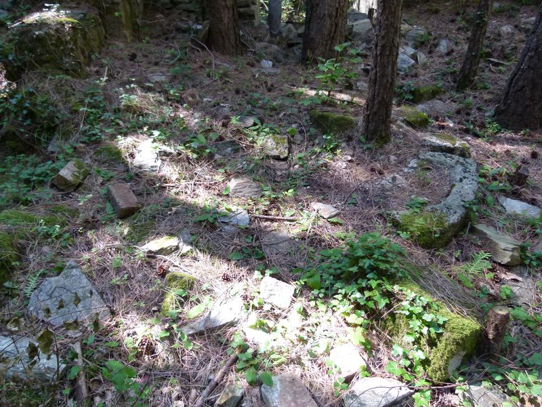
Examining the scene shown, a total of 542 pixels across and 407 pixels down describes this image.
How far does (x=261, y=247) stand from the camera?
3080mm

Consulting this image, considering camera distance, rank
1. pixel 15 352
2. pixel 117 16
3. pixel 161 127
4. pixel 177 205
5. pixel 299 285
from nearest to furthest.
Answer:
pixel 15 352 → pixel 299 285 → pixel 177 205 → pixel 161 127 → pixel 117 16

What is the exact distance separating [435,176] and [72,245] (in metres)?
3.48

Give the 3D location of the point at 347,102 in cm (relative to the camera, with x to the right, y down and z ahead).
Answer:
(103, -136, 485)

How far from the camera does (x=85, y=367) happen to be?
214 centimetres

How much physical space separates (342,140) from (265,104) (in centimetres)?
125

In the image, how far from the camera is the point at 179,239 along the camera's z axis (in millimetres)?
3061

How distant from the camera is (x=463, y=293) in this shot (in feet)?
8.85

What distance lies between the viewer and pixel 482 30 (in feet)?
17.3

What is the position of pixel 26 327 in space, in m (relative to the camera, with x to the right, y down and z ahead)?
(-1.49, 0.75, 2.20)

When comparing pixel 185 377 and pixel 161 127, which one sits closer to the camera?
pixel 185 377

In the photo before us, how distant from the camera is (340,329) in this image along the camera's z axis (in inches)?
96.8

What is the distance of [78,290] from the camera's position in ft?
8.41

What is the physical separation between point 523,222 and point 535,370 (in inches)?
64.5

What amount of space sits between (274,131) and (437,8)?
5.96 m

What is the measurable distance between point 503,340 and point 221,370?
74.1 inches

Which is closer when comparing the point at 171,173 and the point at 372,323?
the point at 372,323

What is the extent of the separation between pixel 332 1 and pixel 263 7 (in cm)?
339

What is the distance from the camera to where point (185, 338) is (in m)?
2.36

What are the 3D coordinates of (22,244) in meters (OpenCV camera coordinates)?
(-1.96, 0.32, 2.85)

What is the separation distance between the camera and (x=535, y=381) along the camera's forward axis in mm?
2250

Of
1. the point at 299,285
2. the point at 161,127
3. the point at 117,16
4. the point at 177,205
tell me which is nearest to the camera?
the point at 299,285
